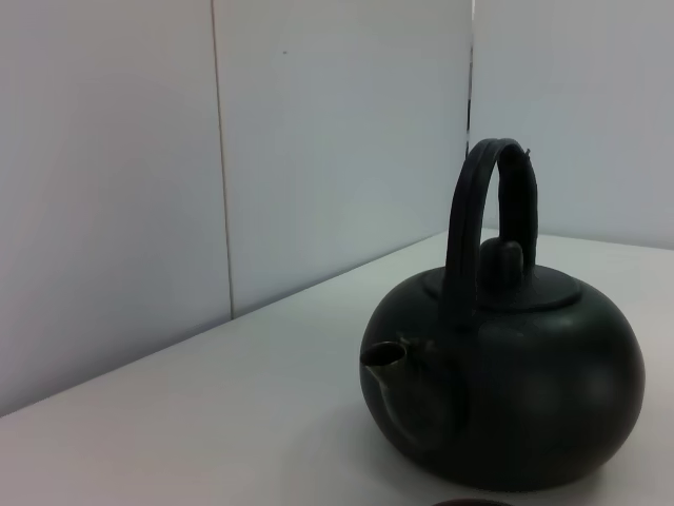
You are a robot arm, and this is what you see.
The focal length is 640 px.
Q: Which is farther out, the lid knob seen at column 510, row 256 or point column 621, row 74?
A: The farther one is point column 621, row 74.
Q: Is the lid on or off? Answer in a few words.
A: On, closed.
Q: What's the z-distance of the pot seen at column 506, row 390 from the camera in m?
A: I'd say 0.267 metres.
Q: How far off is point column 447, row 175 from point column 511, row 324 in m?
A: It's about 0.531 metres.
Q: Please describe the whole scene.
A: A round black teapot with a tall arched handle and a short spout sits on a plain white surface. Pale panels with visible seams stand behind it. A sliver of a dark, curved reddish object shows at the bottom edge of the view.
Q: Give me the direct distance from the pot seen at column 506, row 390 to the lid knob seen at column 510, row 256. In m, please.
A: Around 0.066 metres.
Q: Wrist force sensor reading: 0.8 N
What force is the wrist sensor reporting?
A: The wrist force sensor is reporting 0.8 N.
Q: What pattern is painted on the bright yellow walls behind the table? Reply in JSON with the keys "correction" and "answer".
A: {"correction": "The walls are not yellow; they are white or pale grey.", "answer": "There is no painted pattern on them, only plain panels with seams."}
